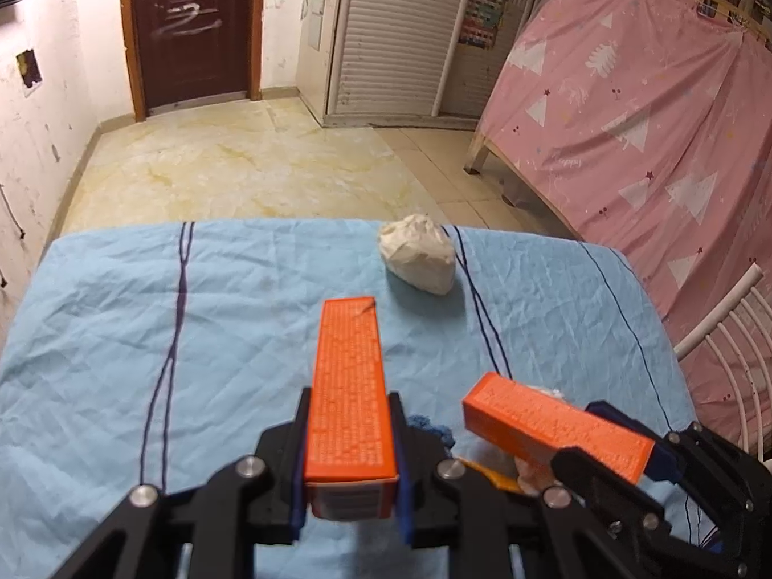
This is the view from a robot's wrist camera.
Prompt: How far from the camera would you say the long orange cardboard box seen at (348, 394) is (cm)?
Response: 10.6cm or so.

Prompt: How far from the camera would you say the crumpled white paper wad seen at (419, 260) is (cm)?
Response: 20.5cm or so.

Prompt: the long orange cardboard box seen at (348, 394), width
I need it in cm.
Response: That'd be about 2.3cm.

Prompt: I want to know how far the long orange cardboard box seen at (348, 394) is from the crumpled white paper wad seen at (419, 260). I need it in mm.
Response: I'd say 122mm.

